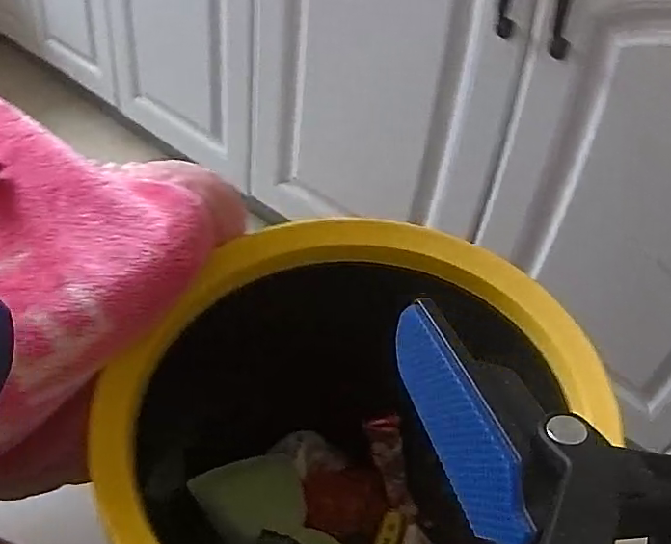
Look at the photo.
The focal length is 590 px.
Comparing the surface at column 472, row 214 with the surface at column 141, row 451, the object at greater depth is the surface at column 472, row 214.
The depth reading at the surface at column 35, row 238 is 26.9 centimeters.
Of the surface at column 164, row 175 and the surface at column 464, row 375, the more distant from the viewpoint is the surface at column 164, row 175.
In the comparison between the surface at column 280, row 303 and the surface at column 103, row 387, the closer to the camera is the surface at column 103, row 387.
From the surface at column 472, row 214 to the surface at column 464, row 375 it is 65.1 centimeters.
